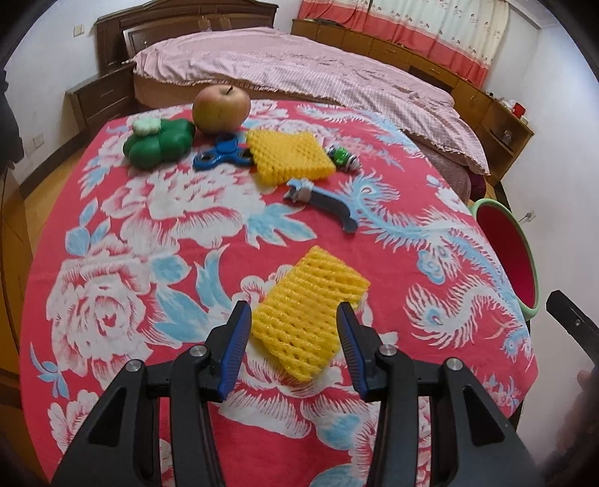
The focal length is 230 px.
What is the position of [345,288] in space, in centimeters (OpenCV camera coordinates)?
(3.4, 2.8, 15.4)

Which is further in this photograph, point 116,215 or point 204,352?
point 116,215

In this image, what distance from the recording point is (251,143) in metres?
0.23

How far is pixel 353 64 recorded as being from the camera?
1116 mm

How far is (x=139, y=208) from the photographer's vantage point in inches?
7.14

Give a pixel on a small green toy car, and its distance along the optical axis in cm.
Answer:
[343, 157], 24.7 cm

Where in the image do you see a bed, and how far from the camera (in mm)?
(300, 71), 703 mm

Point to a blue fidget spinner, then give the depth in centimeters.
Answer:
[219, 152], 22.7 centimeters

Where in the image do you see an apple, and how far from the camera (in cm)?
[221,109], 21.8 cm

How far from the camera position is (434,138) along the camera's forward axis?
587 mm

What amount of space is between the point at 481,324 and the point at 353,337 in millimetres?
189

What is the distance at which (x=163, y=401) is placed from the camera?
0.343ft

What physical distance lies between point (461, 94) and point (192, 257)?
3.11m

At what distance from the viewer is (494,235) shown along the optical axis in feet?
1.23

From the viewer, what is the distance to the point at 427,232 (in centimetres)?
22.4

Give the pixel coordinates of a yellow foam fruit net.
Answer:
[305,313]

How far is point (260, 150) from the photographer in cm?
21.9

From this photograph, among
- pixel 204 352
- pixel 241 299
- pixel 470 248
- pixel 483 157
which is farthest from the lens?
pixel 483 157

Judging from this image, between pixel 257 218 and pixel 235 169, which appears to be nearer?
pixel 257 218

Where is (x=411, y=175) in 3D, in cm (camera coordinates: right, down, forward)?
(16.3, -10.3, 28.6)

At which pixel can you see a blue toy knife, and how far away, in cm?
(326,202), 20.6 cm

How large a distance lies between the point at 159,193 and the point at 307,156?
158mm

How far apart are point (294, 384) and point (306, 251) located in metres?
0.10
